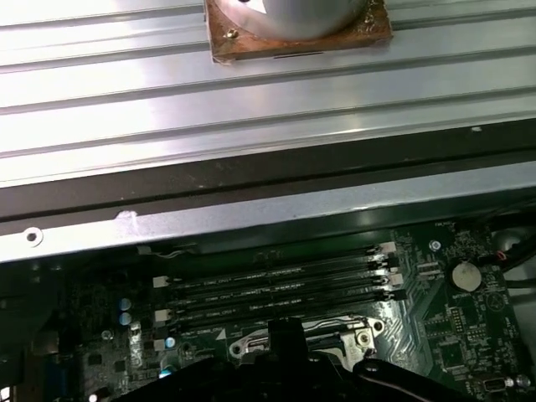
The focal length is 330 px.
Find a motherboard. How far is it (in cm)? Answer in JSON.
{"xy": [399, 296], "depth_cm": 20.8}
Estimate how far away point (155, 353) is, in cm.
21.2
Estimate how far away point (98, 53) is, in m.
0.283
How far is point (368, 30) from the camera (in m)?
0.285
